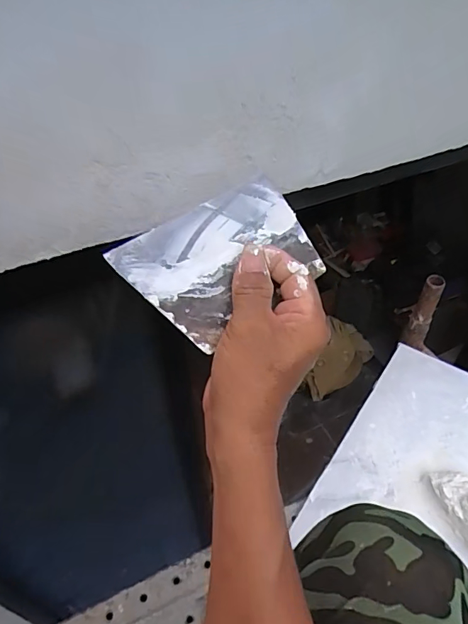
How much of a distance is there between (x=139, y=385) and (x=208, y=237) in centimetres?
121.0

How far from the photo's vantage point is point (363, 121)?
0.669 m

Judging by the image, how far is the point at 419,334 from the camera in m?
0.961

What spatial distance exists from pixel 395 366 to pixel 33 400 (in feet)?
4.105

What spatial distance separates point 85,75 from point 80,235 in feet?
0.767

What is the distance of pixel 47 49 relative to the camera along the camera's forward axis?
1.272ft

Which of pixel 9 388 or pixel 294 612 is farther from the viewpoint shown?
pixel 9 388

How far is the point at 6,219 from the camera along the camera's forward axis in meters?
0.543

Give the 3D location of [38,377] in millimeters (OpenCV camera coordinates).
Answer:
(-672, 225, 1530)

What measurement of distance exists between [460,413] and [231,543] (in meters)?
0.708

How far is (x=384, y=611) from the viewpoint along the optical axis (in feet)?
0.953

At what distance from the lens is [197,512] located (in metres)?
1.510

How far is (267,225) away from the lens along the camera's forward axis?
0.331 meters

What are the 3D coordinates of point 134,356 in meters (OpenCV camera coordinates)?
(-0.313, 0.142, 1.412)

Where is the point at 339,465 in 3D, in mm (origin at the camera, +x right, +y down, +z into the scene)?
(182, 263, 767)

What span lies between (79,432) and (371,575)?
144.5 cm

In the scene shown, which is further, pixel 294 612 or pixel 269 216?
pixel 269 216

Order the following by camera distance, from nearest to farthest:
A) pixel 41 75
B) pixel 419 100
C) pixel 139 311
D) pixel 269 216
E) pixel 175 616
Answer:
pixel 269 216 → pixel 41 75 → pixel 175 616 → pixel 419 100 → pixel 139 311

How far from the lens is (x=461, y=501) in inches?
26.59

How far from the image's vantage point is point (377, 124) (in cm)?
69.2

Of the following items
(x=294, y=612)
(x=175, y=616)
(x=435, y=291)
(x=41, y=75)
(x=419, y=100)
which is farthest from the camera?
(x=435, y=291)

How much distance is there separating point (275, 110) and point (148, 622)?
2.313 feet

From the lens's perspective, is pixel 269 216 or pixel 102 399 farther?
pixel 102 399
